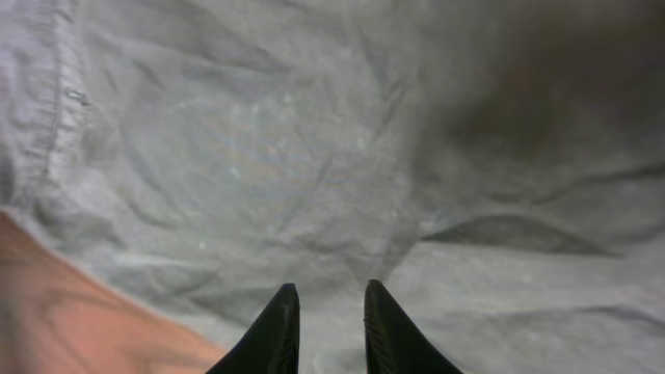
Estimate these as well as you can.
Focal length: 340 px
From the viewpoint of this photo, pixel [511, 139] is 137 millimeters away.
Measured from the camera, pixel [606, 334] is 136 millimeters away.
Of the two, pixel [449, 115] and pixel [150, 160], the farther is pixel [150, 160].
